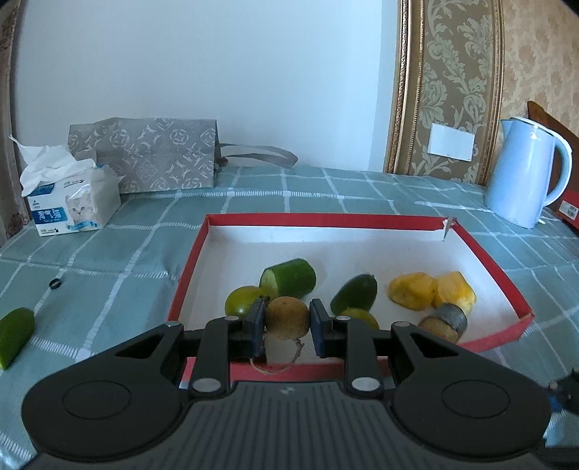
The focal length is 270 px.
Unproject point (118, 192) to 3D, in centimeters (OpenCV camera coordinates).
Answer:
(-27.6, -7.8, 37.6)

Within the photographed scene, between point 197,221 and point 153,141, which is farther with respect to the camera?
point 153,141

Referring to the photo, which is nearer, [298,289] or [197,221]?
[298,289]

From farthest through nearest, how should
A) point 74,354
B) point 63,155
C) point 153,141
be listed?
point 153,141, point 63,155, point 74,354

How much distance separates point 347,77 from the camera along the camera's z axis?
634 millimetres

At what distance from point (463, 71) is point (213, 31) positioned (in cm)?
70.6

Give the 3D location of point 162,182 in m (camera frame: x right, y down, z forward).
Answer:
(-0.211, -0.098, 0.414)

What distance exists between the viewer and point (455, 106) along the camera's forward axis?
0.596m

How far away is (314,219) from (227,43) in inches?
23.03

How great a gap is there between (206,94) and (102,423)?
2.464 feet

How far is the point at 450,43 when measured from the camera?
19.64 inches

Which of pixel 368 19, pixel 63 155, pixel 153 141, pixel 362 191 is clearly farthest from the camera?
pixel 368 19

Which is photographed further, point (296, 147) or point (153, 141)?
point (296, 147)

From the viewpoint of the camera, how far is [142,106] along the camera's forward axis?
2.015 feet

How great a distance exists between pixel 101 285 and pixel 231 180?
1.025 feet

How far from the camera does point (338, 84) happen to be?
0.644 metres

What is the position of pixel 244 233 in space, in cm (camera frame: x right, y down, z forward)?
(-4.9, -0.9, 30.6)

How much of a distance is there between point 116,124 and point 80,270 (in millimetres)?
274

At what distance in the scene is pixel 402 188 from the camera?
1.745ft

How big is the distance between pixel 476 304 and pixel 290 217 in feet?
0.758

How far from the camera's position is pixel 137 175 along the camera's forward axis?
40.2 cm

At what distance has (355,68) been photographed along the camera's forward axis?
622 millimetres

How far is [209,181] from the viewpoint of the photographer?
43.0 centimetres
